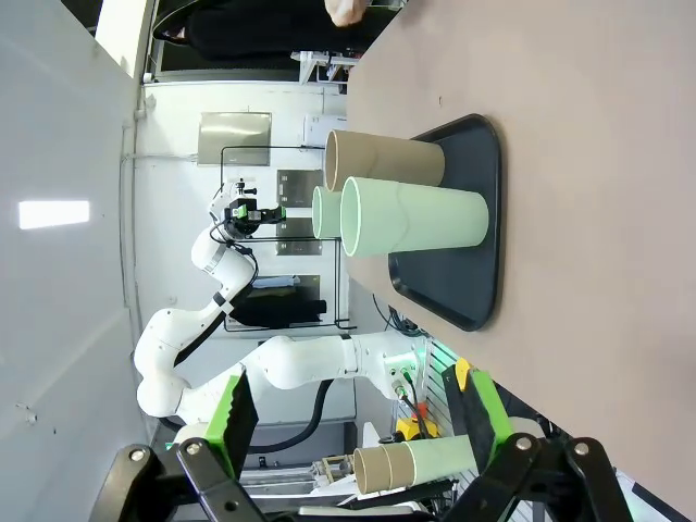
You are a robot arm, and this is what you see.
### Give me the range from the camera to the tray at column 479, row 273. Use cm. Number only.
45.1

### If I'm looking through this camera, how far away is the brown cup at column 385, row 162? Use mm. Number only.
503

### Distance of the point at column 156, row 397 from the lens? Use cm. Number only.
83.6

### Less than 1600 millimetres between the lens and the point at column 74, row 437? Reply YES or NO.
NO

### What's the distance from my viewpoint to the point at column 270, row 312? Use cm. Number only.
411.6

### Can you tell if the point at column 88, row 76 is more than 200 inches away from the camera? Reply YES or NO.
NO

